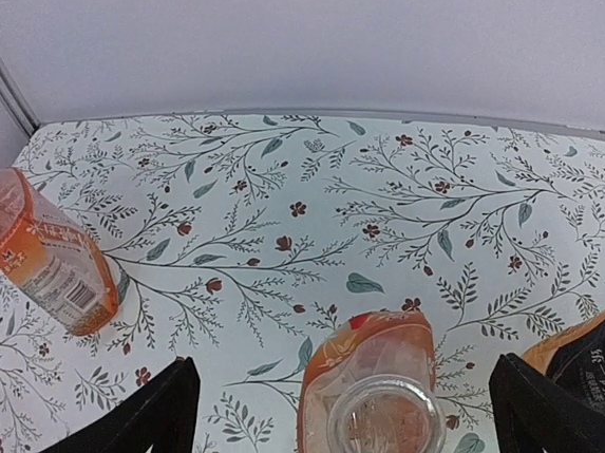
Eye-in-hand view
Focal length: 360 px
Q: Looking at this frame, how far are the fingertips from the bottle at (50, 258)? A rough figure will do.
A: 9 in
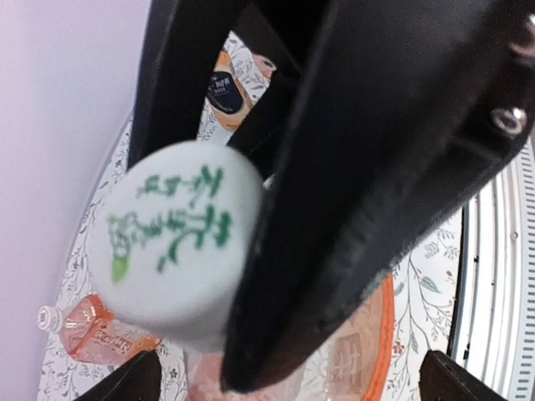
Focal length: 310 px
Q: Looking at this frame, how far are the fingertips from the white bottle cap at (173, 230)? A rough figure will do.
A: 3 in
